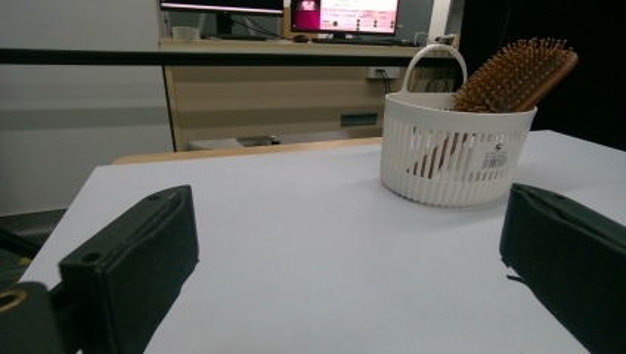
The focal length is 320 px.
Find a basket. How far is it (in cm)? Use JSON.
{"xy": [451, 151], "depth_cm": 30.9}
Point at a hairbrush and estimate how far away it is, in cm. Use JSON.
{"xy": [510, 84], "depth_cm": 34.8}
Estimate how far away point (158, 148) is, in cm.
136.6
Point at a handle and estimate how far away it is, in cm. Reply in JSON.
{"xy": [433, 47], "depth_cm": 36.8}
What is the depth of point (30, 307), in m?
0.05
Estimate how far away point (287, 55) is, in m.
1.10
